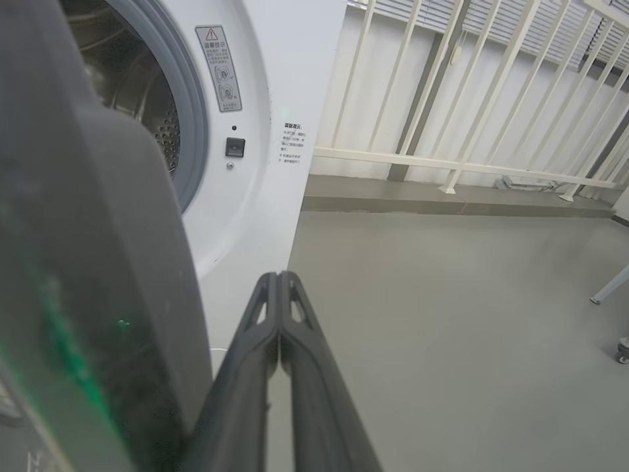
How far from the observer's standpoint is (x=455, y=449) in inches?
24.75

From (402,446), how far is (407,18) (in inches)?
58.95

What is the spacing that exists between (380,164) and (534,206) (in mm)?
1015

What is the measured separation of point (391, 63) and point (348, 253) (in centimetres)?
89.3

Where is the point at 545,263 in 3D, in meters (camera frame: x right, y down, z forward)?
(1.044, 0.126, 1.526)

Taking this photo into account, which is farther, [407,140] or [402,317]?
[407,140]

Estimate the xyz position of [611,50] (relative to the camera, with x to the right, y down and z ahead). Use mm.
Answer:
(1655, -1035, 1892)

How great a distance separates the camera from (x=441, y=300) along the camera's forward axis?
1.068 meters

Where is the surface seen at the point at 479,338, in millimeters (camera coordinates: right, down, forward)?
(475, 298, 949)

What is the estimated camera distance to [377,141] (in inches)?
61.69

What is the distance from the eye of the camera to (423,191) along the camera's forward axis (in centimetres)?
181.7

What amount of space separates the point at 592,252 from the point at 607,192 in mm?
1178

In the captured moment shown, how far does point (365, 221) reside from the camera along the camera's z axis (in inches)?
58.46

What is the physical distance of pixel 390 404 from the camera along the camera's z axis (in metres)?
0.683

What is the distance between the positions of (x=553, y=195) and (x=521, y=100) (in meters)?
0.918

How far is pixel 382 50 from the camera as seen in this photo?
142.6 centimetres

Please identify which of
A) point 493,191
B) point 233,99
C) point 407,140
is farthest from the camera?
point 493,191

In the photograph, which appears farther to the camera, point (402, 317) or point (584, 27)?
point (584, 27)

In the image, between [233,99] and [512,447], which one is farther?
[512,447]

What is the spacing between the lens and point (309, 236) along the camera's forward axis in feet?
4.085

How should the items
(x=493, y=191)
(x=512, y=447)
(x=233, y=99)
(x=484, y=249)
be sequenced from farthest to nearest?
(x=493, y=191), (x=484, y=249), (x=512, y=447), (x=233, y=99)

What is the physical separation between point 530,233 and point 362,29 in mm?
1366

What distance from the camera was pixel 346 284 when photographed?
3.373 ft
